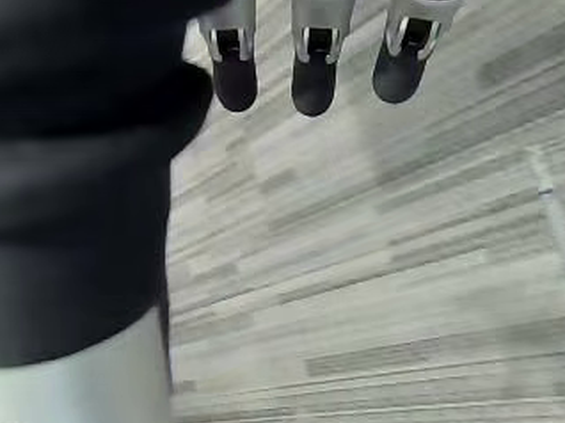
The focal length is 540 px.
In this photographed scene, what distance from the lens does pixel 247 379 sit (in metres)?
1.110

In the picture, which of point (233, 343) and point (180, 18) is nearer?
point (180, 18)

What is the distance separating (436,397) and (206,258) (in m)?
0.544

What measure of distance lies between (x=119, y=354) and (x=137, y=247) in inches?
0.56

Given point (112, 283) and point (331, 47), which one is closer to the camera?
point (112, 283)

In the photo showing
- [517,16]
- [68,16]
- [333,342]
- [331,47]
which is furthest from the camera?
[333,342]

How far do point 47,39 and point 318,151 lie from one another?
0.834m

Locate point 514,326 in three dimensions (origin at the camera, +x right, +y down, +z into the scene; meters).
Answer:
(0.300, 0.148, 0.691)

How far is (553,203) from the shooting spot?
0.628 meters

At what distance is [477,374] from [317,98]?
668 mm

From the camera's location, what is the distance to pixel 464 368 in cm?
75.5

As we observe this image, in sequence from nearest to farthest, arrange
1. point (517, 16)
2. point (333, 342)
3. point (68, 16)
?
point (68, 16), point (517, 16), point (333, 342)

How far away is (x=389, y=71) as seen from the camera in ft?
0.548

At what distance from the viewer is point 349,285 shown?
87.7 centimetres

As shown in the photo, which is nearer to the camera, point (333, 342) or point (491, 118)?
point (491, 118)

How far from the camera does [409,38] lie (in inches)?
5.75

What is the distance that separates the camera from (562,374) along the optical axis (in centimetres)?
66.0

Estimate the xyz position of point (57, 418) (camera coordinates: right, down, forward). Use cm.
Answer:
(-2.6, 2.4, 6.7)

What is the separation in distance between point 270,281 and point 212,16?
2.908ft

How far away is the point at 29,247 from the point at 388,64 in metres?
0.135

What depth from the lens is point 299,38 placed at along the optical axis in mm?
158

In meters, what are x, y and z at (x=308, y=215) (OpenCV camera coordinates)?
(0.044, 0.007, 0.913)

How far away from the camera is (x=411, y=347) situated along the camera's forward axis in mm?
812
